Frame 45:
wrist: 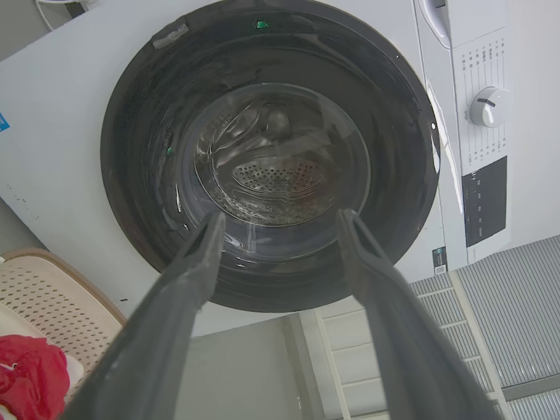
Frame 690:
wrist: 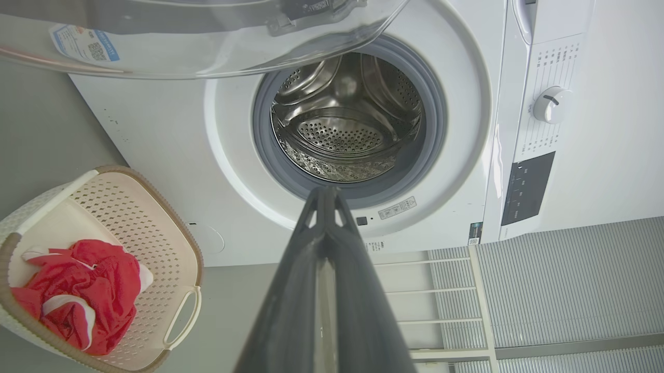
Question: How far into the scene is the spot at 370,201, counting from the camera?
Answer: 547 mm

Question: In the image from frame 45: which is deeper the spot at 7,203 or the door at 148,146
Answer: The spot at 7,203

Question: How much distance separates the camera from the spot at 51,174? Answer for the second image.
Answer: 407 mm

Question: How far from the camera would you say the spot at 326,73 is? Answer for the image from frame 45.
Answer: 363 mm

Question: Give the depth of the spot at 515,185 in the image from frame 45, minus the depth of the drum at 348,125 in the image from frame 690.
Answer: -366 mm

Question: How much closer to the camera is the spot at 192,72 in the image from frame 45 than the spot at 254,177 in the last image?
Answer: 173 mm

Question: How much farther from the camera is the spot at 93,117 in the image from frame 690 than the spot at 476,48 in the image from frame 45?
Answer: 125 mm

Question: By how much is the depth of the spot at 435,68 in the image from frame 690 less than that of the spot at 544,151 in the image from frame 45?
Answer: 61 mm

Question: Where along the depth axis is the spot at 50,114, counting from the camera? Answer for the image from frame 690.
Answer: 416 mm

